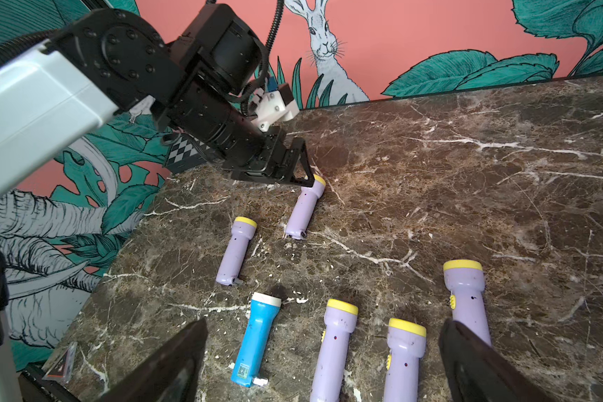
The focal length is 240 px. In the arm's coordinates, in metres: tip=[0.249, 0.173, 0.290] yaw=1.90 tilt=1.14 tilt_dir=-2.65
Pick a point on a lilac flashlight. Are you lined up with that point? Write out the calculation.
Lilac flashlight: at (464, 276)
Where the gripper would land, going straight down: (390, 371)
Error right in the picture ≈ 0.108 m
Error up in the picture ≈ 0.090 m
Picture right, in the arm's axes = (cos(yaw), sin(yaw)) = (cos(1.90), sin(1.90)) = (-0.323, 0.946)
Picture up, in the arm's axes = (-sin(yaw), cos(yaw)) = (-0.946, -0.323)
Move = error right · picture right + error up · picture up = 0.108 · (-0.323, 0.946) + 0.090 · (-0.946, -0.323) = (-0.120, 0.073) m
New position = tip + move = (0.249, 0.173) + (-0.120, 0.073) = (0.129, 0.246) m
Distance to move = √((-0.120)² + 0.073²) = 0.140 m
Lined up (within 0.02 m)? 0.140 ≥ 0.02, so no
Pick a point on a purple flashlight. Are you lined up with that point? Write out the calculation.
Purple flashlight: at (244, 227)
Where the gripper would land, going straight down: (390, 371)
Error right in the picture ≈ -0.245 m
Error up in the picture ≈ 0.220 m
Picture right, in the arm's axes = (cos(yaw), sin(yaw)) = (cos(1.90), sin(1.90)) = (-0.323, 0.946)
Picture up, in the arm's axes = (-sin(yaw), cos(yaw)) = (-0.946, -0.323)
Move = error right · picture right + error up · picture up = -0.245 · (-0.323, 0.946) + 0.220 · (-0.946, -0.323) = (-0.129, -0.303) m
New position = tip + move = (0.249, 0.173) + (-0.129, -0.303) = (0.120, -0.130) m
Distance to move = √((-0.129)² + (-0.303)²) = 0.329 m
Lined up (within 0.02 m)? 0.329 ≥ 0.02, so no
